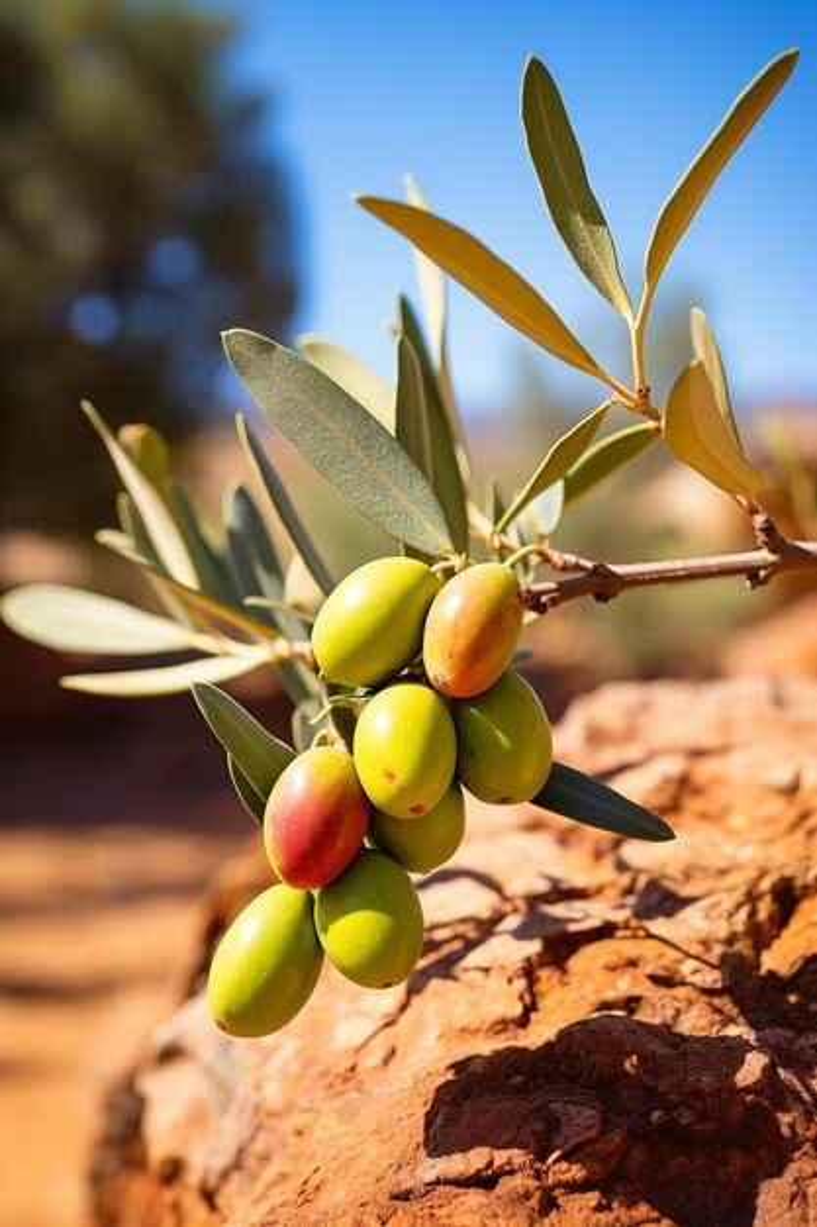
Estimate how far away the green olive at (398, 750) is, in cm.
21.0
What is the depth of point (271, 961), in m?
0.222
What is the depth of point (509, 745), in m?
0.218
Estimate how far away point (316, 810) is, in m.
0.214
